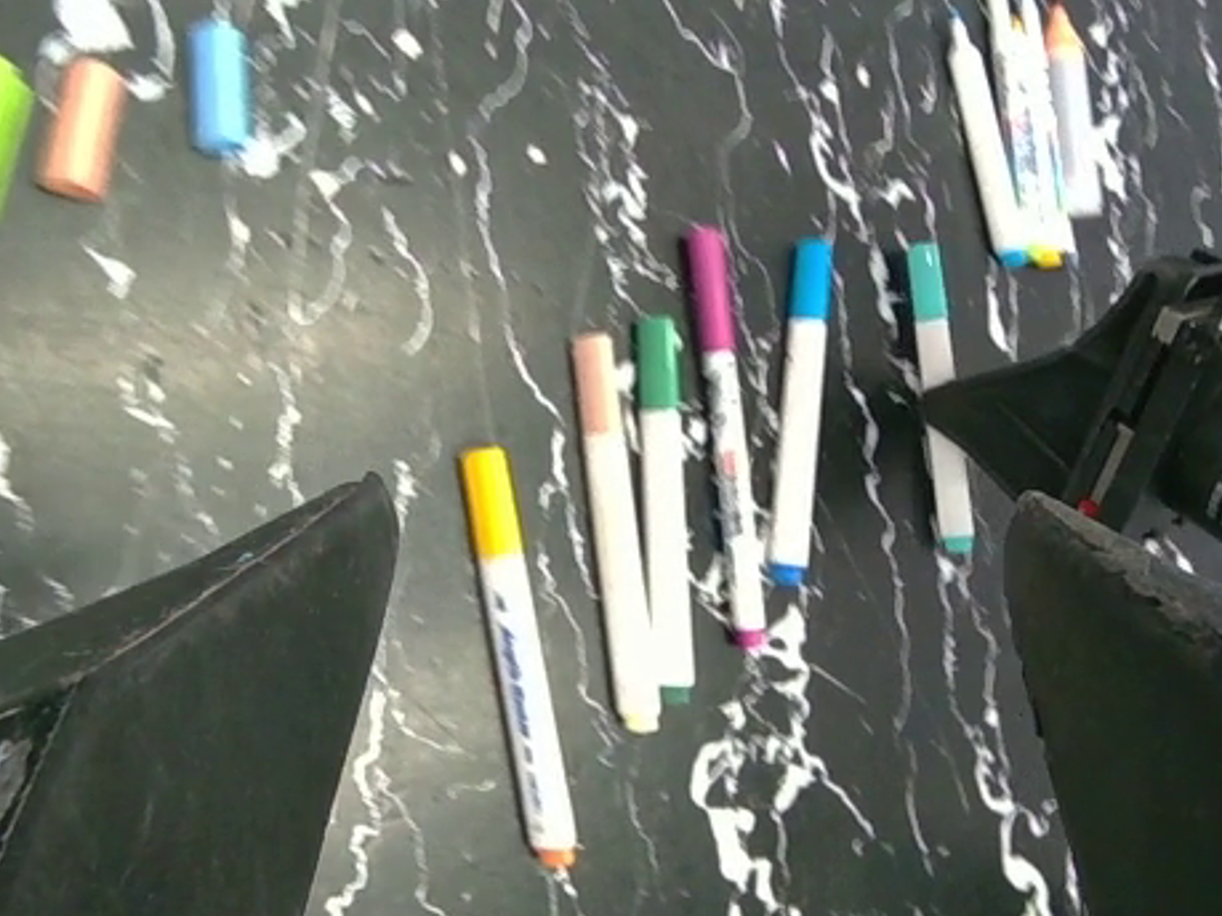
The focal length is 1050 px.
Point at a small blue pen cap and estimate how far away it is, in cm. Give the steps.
Position in the image: (219, 41)
Endpoints: (219, 22), (219, 155)
Apparent size = 155 - 22 = 133 px
True size ~ 3.3 cm
Depth = focal length * true size / apparent size = 1050 * 3.3 / 133 = 26.1 cm
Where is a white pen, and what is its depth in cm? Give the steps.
Position in the image: (592, 352)
Endpoints: (592, 333), (639, 730)
Apparent size = sqrt((639 - 592)**2 + (730 - 333)**2) = 400 px
True size ~ 12.3 cm
Depth = focal length * true size / apparent size = 1050 * 12.3 / 400 = 32.3 cm
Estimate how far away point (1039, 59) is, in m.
0.471
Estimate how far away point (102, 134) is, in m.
0.241
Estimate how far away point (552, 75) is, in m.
0.326
